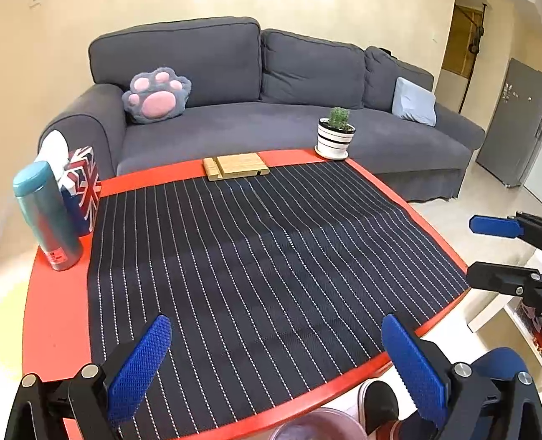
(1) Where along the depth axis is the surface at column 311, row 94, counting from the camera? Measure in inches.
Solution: Around 48.3in.
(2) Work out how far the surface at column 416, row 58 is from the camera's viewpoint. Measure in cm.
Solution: Around 170.9cm.
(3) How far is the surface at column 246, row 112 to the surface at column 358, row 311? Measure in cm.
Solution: Around 94.6cm.
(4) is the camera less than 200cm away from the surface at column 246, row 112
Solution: Yes.
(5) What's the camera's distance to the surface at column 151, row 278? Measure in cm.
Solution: Around 30.5cm.
